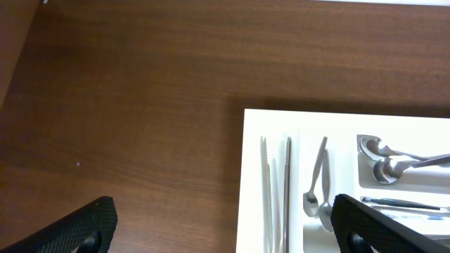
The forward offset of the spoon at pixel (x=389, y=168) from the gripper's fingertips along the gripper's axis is 235mm.
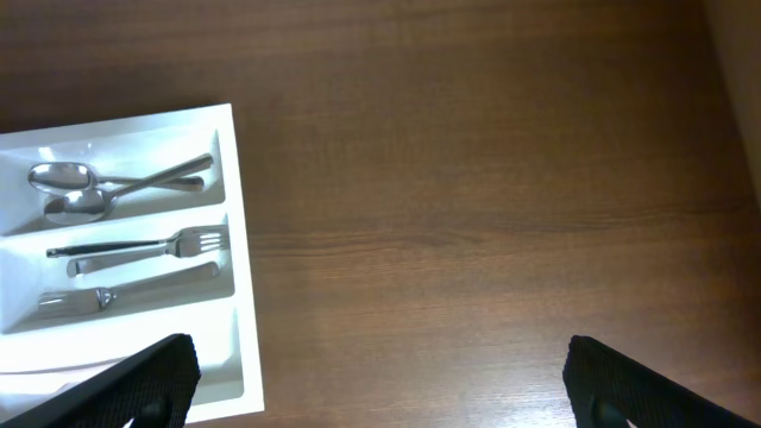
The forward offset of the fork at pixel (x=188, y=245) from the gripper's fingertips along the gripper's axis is 322mm.
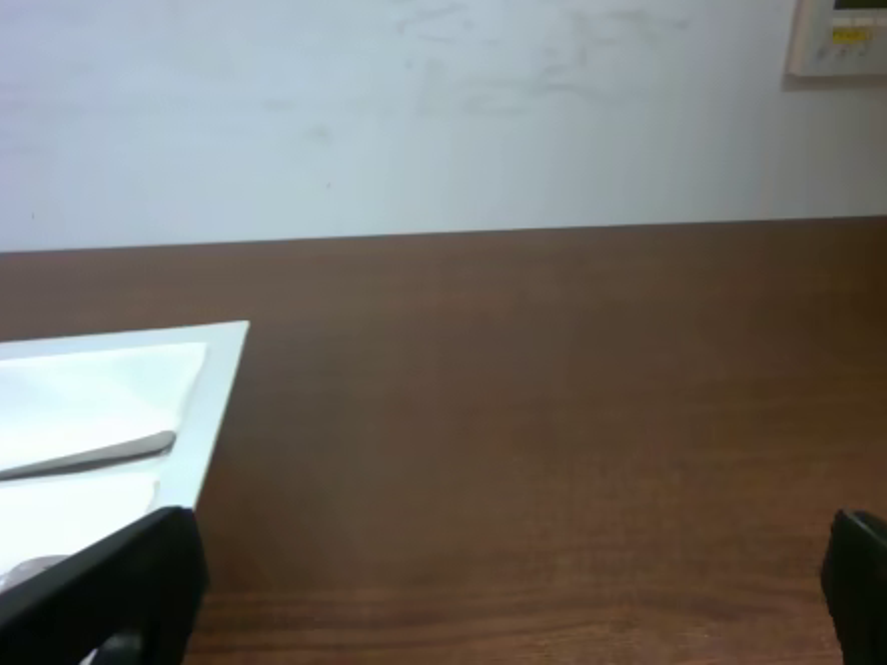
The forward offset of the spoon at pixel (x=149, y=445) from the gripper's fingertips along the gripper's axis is 217mm.
